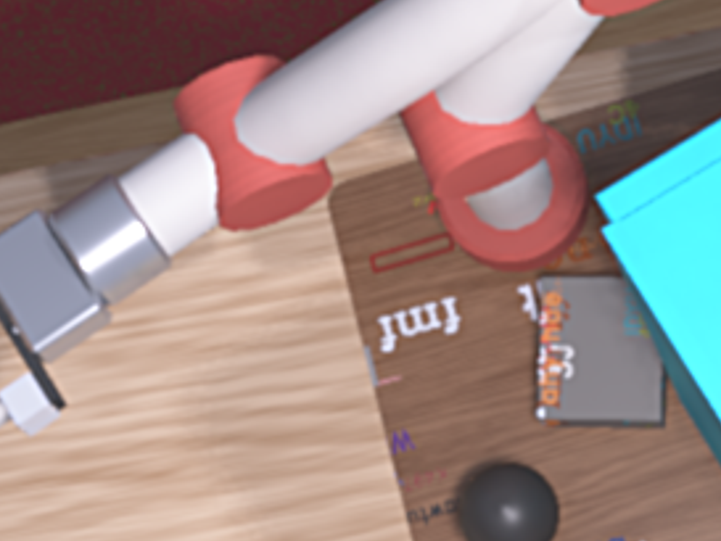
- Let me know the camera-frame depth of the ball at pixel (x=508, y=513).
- Around 1.43m.
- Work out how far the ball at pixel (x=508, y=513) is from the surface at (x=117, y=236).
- Around 0.27m.
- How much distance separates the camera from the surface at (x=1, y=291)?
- Around 1.38m.
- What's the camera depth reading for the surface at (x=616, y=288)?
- Around 1.48m.
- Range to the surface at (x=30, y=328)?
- Around 1.37m.
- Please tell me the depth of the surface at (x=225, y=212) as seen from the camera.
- Around 1.37m.
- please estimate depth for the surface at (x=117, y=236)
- Around 1.37m.
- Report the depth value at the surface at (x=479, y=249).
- Around 1.49m.
